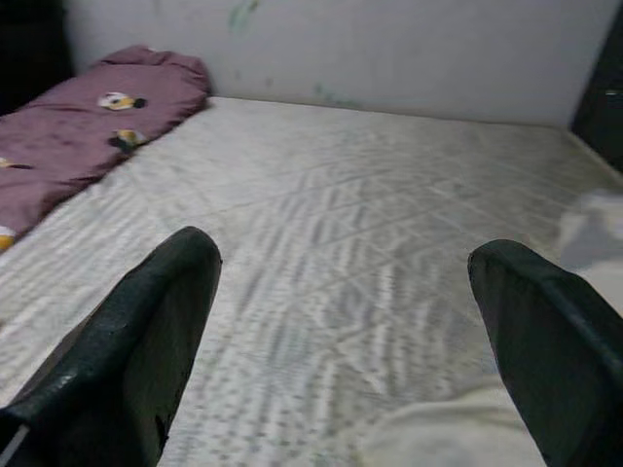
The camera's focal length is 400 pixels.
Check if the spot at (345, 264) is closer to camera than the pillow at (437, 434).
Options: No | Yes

No

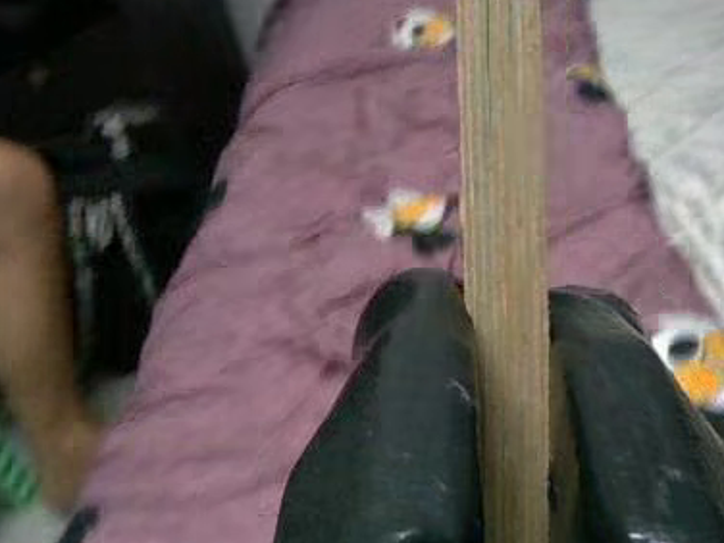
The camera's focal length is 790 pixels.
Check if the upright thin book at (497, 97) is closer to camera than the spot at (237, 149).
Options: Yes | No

Yes

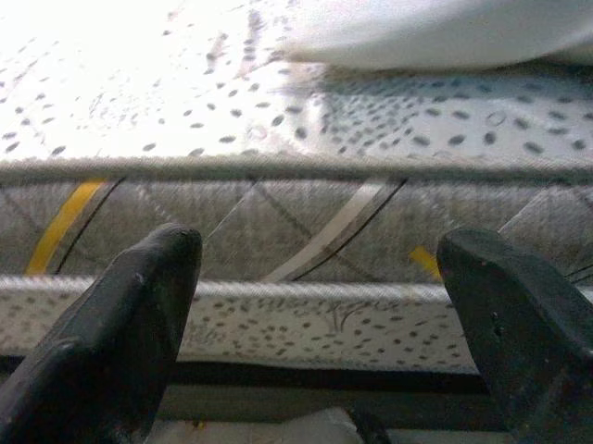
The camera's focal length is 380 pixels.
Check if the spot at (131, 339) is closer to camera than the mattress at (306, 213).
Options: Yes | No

Yes

